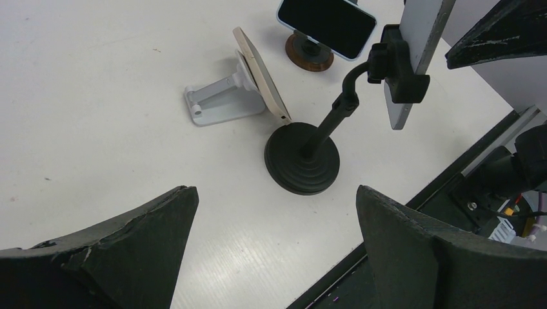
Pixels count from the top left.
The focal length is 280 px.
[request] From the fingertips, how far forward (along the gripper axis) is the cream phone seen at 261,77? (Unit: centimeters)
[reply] 23.0 centimeters
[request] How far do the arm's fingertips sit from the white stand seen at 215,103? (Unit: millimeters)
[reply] 283 millimeters
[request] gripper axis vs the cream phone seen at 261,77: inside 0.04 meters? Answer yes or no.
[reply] no
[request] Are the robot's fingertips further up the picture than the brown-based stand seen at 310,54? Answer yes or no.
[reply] no
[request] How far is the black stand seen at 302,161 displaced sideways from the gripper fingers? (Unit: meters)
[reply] 0.036 meters to the right
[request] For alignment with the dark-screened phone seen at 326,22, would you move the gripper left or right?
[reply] right
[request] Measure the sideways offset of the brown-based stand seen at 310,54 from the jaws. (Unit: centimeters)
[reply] 6.0 centimeters to the right
